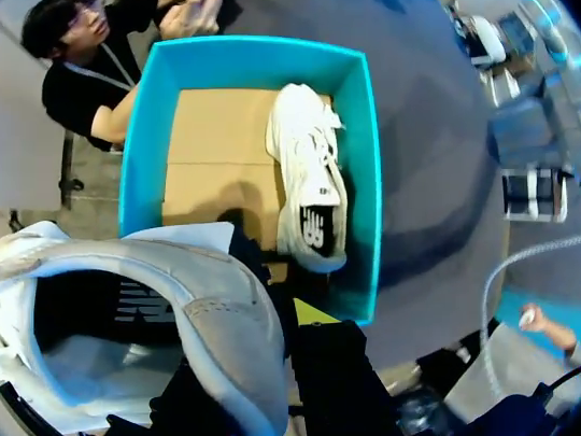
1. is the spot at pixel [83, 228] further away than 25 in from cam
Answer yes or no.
yes
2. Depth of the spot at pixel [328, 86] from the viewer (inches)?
13.8 in
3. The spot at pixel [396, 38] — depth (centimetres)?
43.1 cm
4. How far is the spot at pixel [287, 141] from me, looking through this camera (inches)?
11.5 in
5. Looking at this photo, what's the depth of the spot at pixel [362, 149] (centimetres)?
28.4 cm
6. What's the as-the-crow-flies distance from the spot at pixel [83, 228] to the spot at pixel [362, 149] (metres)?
1.468 m
